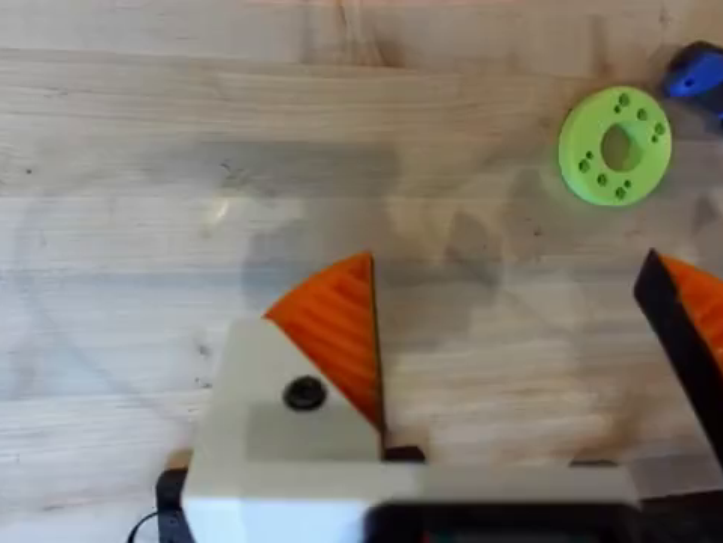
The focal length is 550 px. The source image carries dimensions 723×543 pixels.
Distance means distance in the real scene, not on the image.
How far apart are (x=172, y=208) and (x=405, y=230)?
0.518ft

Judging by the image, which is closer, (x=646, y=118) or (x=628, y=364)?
(x=646, y=118)

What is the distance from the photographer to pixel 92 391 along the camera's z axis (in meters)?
0.38

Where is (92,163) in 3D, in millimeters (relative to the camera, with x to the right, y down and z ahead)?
(-169, -68, 351)

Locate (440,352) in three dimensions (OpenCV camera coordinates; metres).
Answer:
(0.059, 0.060, 0.408)

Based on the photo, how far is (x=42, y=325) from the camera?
0.36 meters

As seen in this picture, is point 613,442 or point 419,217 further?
point 613,442

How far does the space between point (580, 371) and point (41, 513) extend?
0.41m

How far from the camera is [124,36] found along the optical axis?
1.114 ft

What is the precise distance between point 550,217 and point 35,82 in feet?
1.15

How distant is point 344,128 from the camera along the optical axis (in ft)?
1.22

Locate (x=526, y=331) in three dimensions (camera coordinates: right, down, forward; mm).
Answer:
(127, 46, 417)

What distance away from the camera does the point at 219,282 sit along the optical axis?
0.38 metres

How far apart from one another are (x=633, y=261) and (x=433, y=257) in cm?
16.2

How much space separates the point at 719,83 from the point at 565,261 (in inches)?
6.23

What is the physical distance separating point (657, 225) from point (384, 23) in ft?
0.84

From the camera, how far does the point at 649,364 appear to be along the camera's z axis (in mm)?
442

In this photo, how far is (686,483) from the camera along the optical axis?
47.0 cm

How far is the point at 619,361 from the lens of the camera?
43.6 cm

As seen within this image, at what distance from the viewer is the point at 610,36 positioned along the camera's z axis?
0.39m

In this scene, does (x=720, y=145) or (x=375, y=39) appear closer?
(x=375, y=39)
